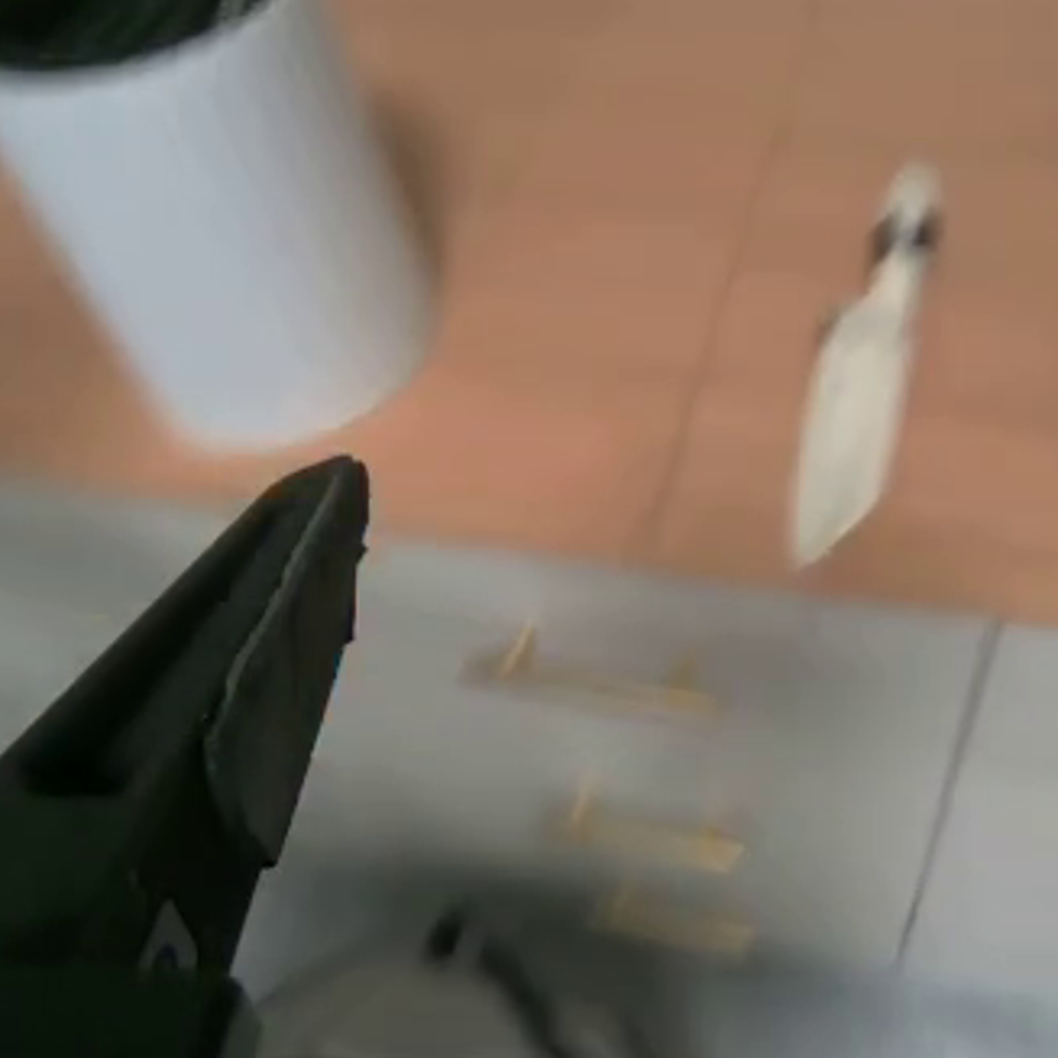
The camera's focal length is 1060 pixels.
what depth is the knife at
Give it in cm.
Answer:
47.1 cm
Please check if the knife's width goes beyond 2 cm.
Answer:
Yes
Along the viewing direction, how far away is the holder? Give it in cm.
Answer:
41.9 cm
